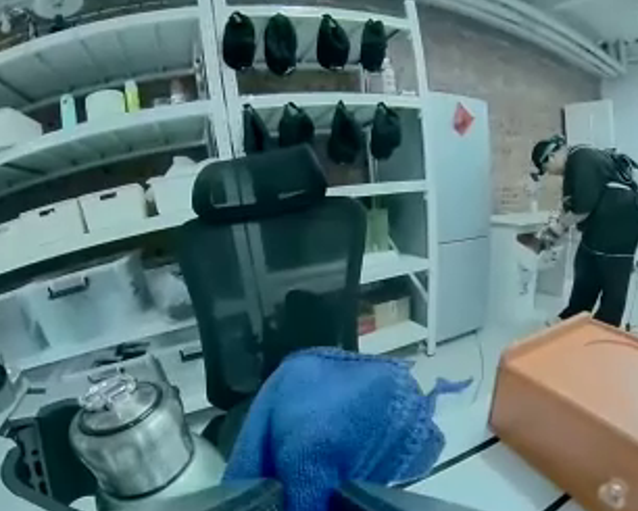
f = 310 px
[request] Quick one: depth of the spot at (474, 61)?
[reply] About 2588 millimetres
[request] between the bottle located at (132, 434) and the spot at (574, 361) which is further from camera
[reply] The spot at (574, 361)
[request] Which lies at a shorter distance from the camera: the spot at (265, 147) or the cloth located at (328, 443)?
[reply] The cloth located at (328, 443)
[request] So how far is the bottle located at (132, 434) from the cloth located at (328, 443)?
[reply] About 83 millimetres
[request] does the spot at (582, 405) exceed 300 millimetres in distance from the camera
[reply] No
[request] Tell me the distance from the viewpoint to the spot at (242, 138).
[reply] About 1319 millimetres
